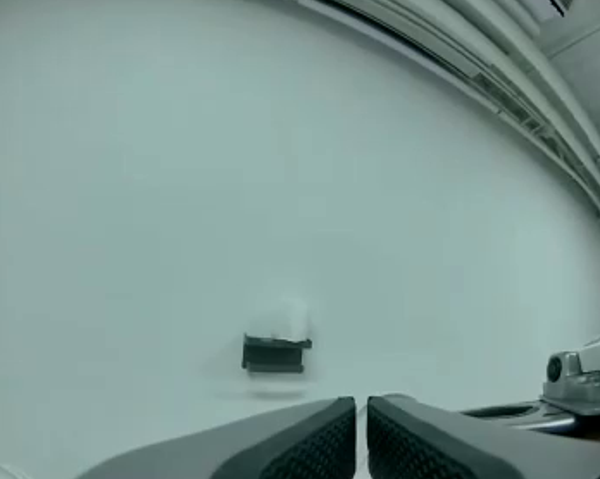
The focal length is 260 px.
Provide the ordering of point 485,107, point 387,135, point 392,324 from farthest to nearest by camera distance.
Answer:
1. point 485,107
2. point 387,135
3. point 392,324

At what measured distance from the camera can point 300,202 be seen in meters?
0.86

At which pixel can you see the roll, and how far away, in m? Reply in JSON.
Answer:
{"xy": [285, 323], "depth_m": 0.756}

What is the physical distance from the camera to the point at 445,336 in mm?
906

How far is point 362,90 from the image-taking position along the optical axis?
1.08 metres

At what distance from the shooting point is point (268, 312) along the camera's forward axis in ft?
2.46

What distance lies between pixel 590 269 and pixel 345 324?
114.65 inches

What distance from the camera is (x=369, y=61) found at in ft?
3.78

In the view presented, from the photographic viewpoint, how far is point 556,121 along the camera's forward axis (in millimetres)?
1182

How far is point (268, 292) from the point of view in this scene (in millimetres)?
765

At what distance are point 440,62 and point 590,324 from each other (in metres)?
2.73

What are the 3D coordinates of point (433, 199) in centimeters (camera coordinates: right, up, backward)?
(58.4, 19.2, -105.3)

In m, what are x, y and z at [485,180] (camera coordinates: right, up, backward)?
(1.022, 0.364, -1.223)

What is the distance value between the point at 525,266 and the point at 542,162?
1167mm

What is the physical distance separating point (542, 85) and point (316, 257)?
1.84m

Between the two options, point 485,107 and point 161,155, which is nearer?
point 161,155

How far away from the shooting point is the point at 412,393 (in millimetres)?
806

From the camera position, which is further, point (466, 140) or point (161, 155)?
point (466, 140)
